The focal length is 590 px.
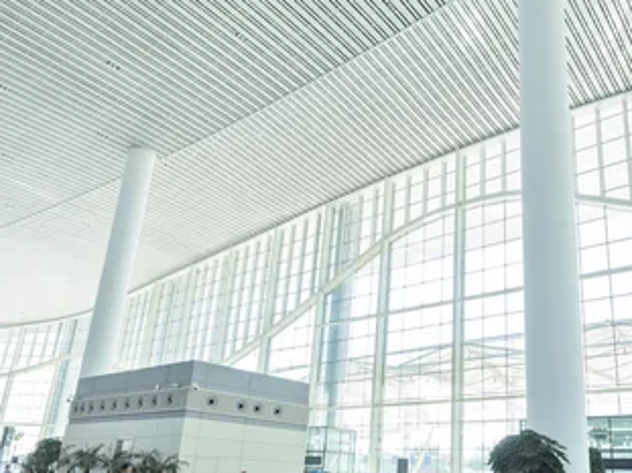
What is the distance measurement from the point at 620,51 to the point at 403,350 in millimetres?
14620

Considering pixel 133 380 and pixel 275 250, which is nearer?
pixel 133 380

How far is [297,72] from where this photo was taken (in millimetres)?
21206

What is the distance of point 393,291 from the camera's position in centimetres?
2770

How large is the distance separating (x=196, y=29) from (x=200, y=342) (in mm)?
21626

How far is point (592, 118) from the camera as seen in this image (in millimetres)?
23452

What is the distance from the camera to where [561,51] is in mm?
12703

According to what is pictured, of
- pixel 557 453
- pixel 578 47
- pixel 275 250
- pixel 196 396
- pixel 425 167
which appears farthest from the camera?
pixel 275 250

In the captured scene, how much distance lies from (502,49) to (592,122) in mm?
6329

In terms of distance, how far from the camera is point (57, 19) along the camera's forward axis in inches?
743

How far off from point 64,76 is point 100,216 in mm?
10082

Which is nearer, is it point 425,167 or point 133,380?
point 133,380

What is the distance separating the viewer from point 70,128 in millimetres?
23665

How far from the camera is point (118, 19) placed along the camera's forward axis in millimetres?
18890

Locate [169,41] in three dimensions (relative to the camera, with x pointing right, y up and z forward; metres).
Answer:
(-4.27, 5.82, 19.75)

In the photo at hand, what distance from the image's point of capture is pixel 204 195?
29.5 m

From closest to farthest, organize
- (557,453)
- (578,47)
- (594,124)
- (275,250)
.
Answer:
(557,453) → (578,47) → (594,124) → (275,250)

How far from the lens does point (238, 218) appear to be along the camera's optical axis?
1251 inches

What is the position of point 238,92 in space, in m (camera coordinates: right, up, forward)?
(-2.54, 4.95, 22.19)

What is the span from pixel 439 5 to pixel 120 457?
1603 centimetres

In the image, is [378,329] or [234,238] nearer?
[378,329]

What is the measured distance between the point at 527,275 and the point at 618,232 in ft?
40.2

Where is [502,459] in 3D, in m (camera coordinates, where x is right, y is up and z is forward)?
(3.29, -3.94, 9.76)
